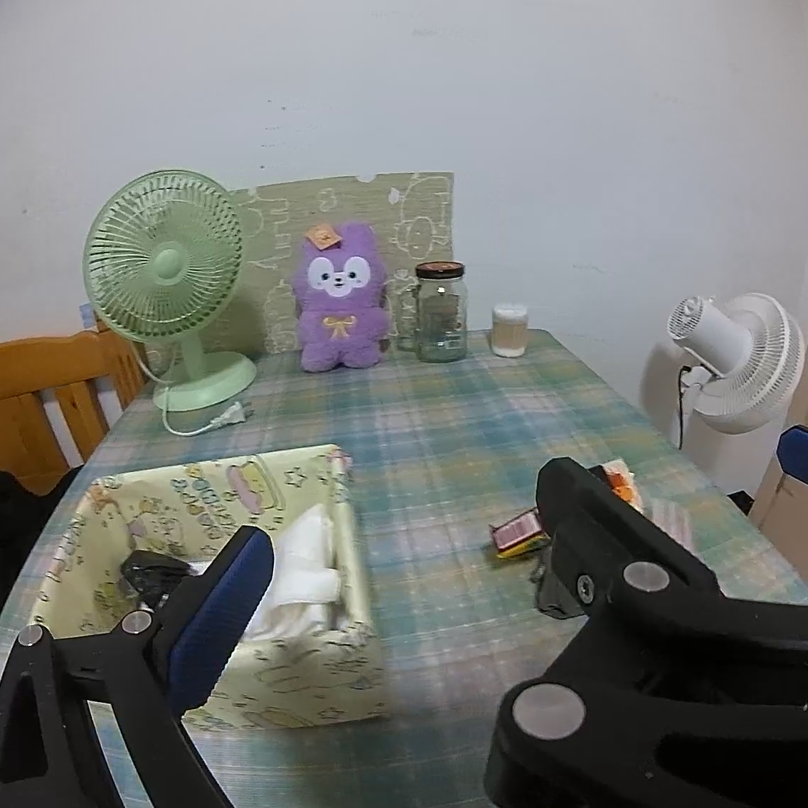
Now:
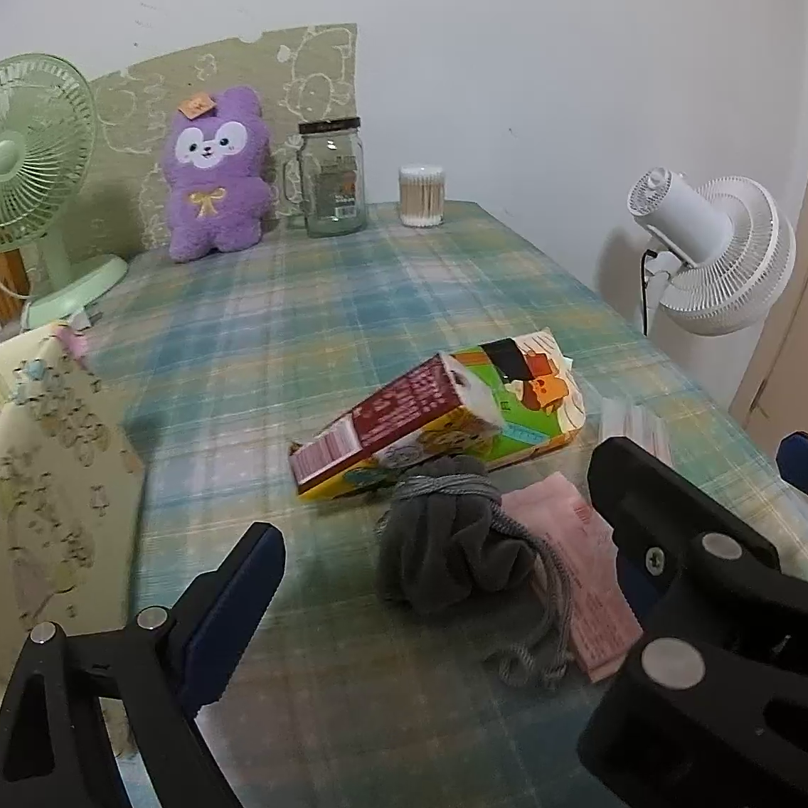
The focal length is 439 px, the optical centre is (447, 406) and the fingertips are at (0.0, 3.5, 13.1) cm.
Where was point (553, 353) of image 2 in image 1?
[624, 472]
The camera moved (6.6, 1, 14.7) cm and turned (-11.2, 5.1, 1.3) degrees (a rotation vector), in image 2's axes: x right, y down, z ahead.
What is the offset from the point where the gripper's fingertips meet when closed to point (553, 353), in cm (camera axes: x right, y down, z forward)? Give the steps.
Same point in image 1: (624, 472)
Lens distortion: too large to triangulate
Depth by eye ≈ 21.6 cm
Right of the camera ≈ 5.4 cm
Down from the camera ≈ -2.7 cm
From the fingertips = (right, down, depth) - fingertips = (5.4, -2.7, 21.6) - (0.0, 3.5, 13.1) = (5.4, -6.2, 8.5) cm
Between the fingers? no
